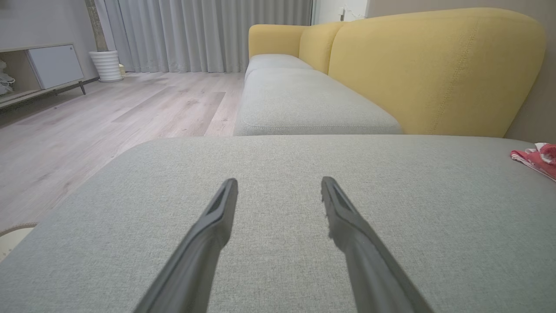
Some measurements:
Input: How far apart, point to point, are the point at (306, 28) and the point at (365, 124)? (Unit: centimeters)
Output: 225.8
Input: How far apart, point to point, are the point at (463, 85) and the point at (325, 151)? (Unit: centimeters)
Output: 49.6
Input: How far apart, point to point, are the point at (219, 130) and the point at (130, 11)? (Unit: centimeters)
Output: 312.3
Input: Depth reading at the point at (130, 11)? (Unit: centimeters)
Output: 300.2
Input: What is the distance between the camera and the point at (306, 28)? (Unit: centimeters)
Output: 239.8
